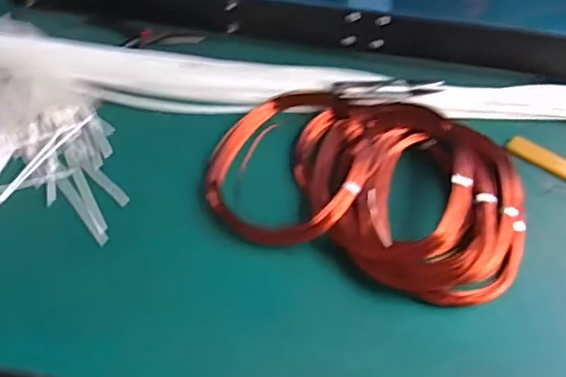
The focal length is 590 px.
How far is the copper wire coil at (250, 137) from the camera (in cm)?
48.8
